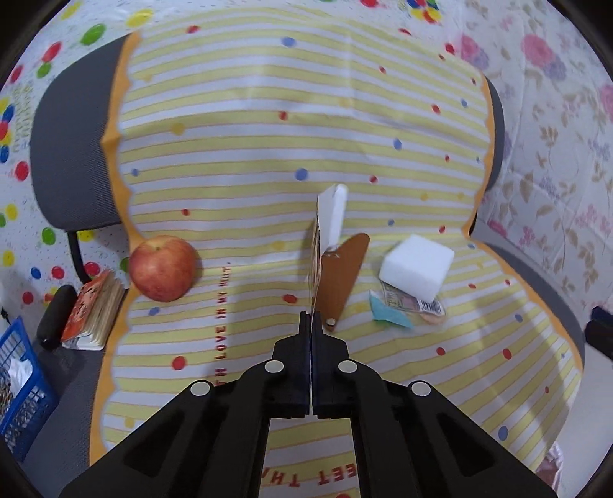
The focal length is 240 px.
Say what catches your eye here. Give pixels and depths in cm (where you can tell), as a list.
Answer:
- red apple (163, 268): 20.5 cm
- book (95, 310)
- blue basket (19, 390)
- white foam block (416, 266): 23.5 cm
- flat printed package (325, 218)
- striped seat cover (249, 325): 21.0 cm

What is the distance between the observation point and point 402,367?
17.1 centimetres

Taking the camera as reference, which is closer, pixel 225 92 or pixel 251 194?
pixel 225 92

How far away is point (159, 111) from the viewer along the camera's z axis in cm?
17.3

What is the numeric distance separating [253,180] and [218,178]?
38 mm

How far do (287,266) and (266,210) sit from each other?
0.244ft

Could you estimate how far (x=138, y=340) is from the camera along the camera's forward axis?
7.33 inches

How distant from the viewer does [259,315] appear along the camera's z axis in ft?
0.722

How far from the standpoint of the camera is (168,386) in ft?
0.502

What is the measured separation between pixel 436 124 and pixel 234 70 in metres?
0.276

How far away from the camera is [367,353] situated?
0.186 m

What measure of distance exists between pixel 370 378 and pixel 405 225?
1.042ft

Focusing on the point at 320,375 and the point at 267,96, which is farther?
the point at 267,96

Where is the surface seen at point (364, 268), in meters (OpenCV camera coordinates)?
(0.069, 0.009, 0.286)

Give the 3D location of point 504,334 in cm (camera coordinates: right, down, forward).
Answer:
(23.4, 8.7, 20.0)

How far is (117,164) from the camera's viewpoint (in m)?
0.185

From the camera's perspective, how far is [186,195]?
0.761 ft

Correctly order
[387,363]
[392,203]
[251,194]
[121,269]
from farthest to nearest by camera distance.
[121,269] > [392,203] > [251,194] > [387,363]
